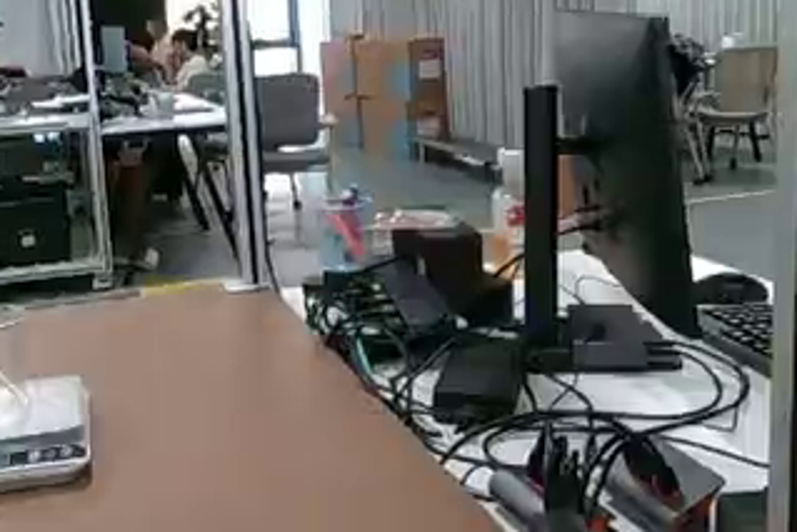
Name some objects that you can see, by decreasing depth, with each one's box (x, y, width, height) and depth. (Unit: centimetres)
black computer mouse: [695, 272, 75, 33], 134.9 cm
black computer monitor: [555, 12, 145, 325], 105.2 cm

